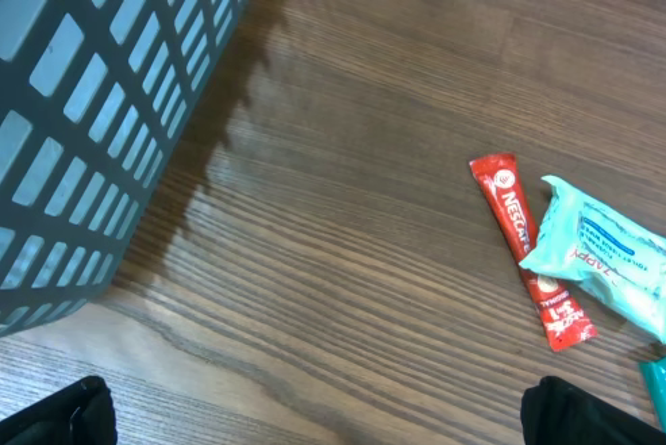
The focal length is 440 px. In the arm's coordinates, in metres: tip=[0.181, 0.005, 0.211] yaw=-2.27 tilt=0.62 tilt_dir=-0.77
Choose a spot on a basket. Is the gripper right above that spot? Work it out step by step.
Basket: pixel (56, 123)
Going straight down, the gripper lands at: (308, 340)
Error right in the picture ~ -0.101 m
Error up in the picture ~ 0.091 m
Picture right, in the arm's axes = (cos(yaw), sin(yaw)) = (cos(-2.27), sin(-2.27)) = (-0.644, -0.765)
Picture up, in the arm's axes = (-sin(yaw), cos(yaw)) = (0.765, -0.644)
Move = error right * picture right + error up * picture up = -0.101 * (-0.644, -0.765) + 0.091 * (0.765, -0.644) = (0.135, 0.019) m
Target = tip + move = (0.181, 0.005) + (0.135, 0.019) = (0.316, 0.024) m
Length of the move = sqrt(0.135**2 + 0.019**2) = 0.136 m
Lined up (within 0.02 m)? 0.136 >= 0.02, so no
